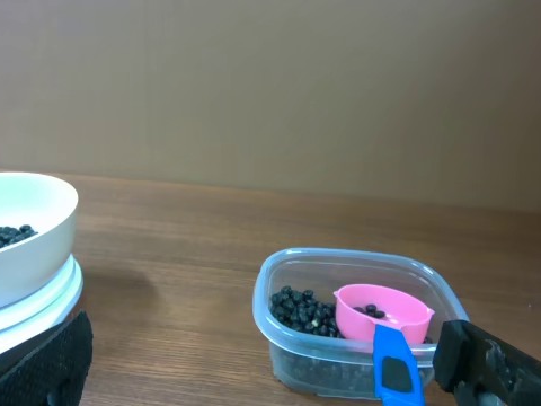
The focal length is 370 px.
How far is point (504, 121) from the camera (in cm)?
57.3
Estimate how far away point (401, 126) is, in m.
0.584
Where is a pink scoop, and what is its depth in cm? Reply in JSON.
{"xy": [355, 326], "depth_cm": 27.2}
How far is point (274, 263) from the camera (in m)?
0.318
